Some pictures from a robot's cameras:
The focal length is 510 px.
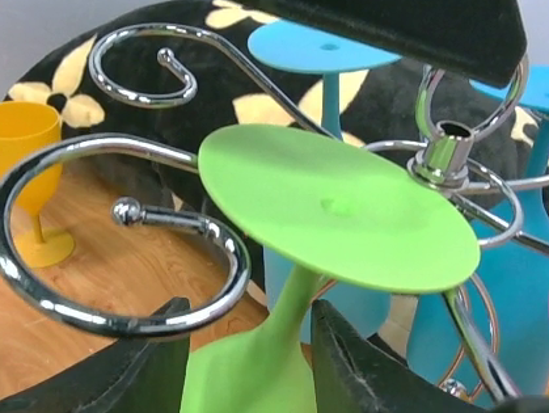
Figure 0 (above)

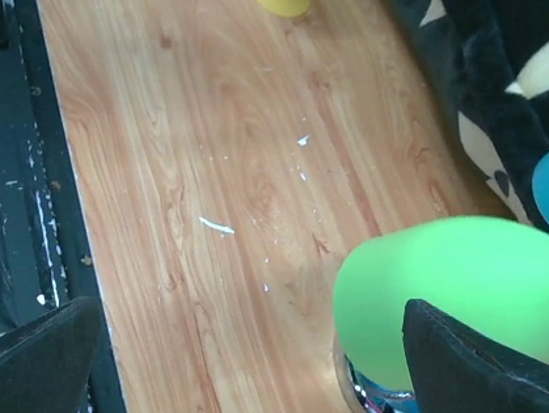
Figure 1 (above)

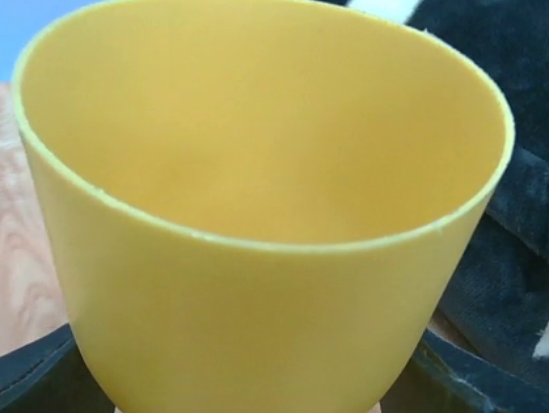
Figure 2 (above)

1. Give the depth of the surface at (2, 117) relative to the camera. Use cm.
38.4 cm
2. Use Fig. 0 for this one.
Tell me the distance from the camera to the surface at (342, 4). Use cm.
11.8 cm
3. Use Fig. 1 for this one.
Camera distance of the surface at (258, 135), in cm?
52.1 cm
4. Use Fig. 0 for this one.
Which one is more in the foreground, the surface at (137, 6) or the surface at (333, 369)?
the surface at (333, 369)
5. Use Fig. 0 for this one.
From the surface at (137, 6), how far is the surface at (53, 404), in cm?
95.4 cm
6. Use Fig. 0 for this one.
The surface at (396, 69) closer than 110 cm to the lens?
yes
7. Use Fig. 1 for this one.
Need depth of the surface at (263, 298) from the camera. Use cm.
44.6 cm
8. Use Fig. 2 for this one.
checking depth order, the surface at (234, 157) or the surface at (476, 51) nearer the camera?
the surface at (234, 157)
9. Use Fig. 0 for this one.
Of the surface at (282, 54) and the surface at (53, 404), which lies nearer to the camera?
the surface at (53, 404)
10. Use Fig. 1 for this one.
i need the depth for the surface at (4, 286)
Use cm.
38.7 cm
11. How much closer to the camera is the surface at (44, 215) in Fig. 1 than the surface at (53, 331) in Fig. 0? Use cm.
8.0 cm
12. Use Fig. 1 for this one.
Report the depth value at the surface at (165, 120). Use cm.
49.7 cm
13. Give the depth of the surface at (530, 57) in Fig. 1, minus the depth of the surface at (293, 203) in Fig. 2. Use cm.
31.4 cm
